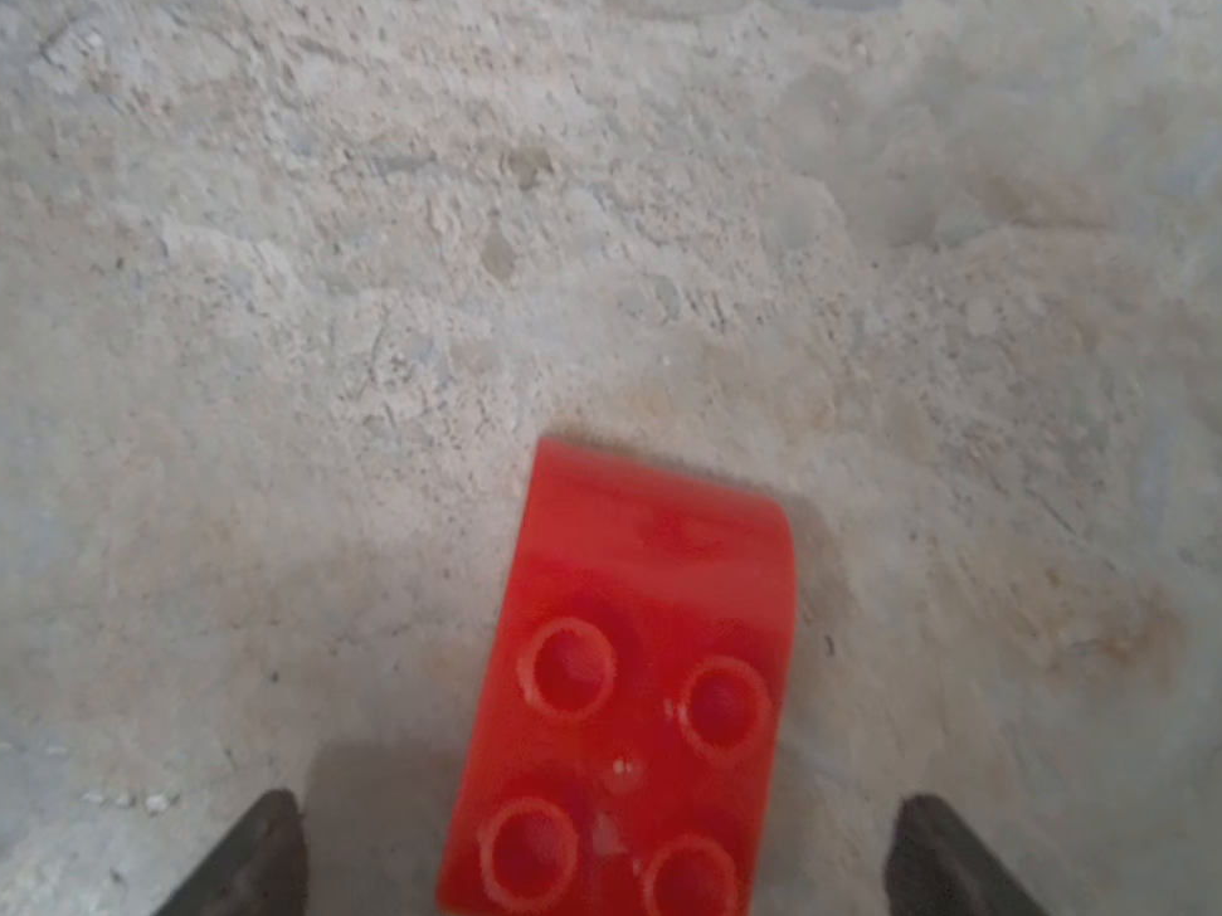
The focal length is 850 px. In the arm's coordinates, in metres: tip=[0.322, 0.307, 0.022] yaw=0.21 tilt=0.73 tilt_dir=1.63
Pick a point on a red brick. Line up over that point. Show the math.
Red brick: at (629, 702)
Spot straight below the gripper: (602, 832)
Error right in the picture ~ 0.002 m
Error up in the picture ~ 0.013 m
Picture right, in the arm's axes = (cos(yaw), sin(yaw)) = (cos(0.21), sin(0.21)) = (0.978, 0.208)
Picture up, in the arm's axes = (-sin(yaw), cos(yaw)) = (-0.208, 0.978)
Move = error right * picture right + error up * picture up = 0.002 * (0.978, 0.208) + 0.013 * (-0.208, 0.978) = (-0.001, 0.013) m
New position = tip + move = (0.322, 0.307) + (-0.001, 0.013) = (0.321, 0.320) m
Distance to move = sqrt((-0.001)**2 + 0.013**2) = 0.013 m
Lined up to begin with (within 0.02 m)? 0.013 < 0.02, so yes
